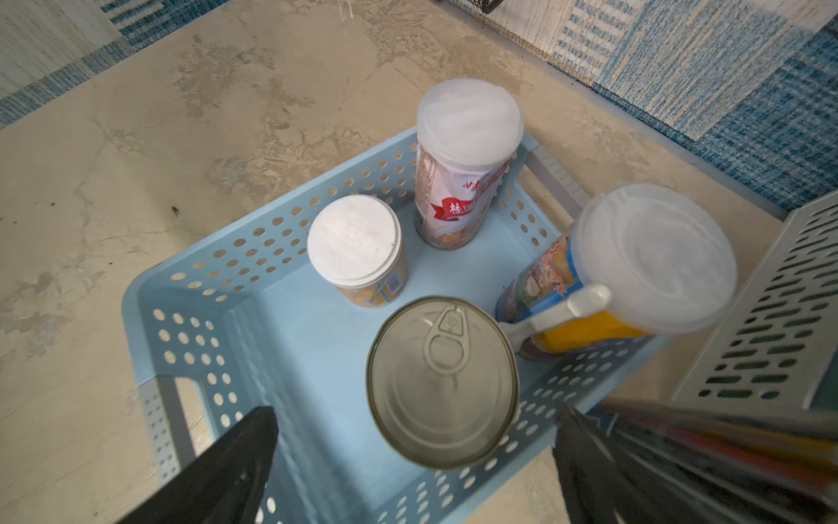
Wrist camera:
The Euclidean distance from the gripper fingertips to the pink-labelled can at [469, 122] is 163 millimetres.
To reach the light blue basket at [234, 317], the hand has to go left.
The gripper's remaining advance to be level with the light blue basket is 152 millimetres.
